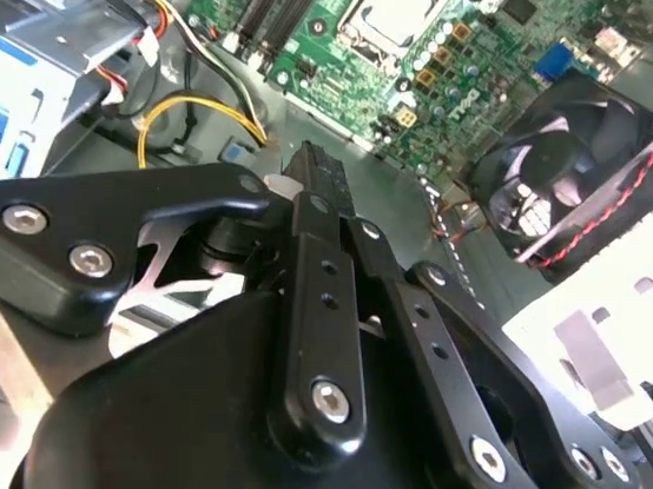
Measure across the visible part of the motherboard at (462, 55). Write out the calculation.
True size ≈ 25.3 cm
Opposite edges: (235, 55), (635, 55)
Size in pixels = 635 - 235 = 400 px
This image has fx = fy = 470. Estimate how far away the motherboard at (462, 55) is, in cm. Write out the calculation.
Distance from the camera = focal length · true size / size in pixels = 470 · 25.3 / 400 = 29.7 cm
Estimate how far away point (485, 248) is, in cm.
30.1
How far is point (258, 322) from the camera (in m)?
0.08
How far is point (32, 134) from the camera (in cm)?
20.8
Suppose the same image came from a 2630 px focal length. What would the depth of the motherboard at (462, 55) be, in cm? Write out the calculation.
Distance from the camera = focal length · true size / size in pixels = 2630 · 25.3 / 400 = 166.3 cm
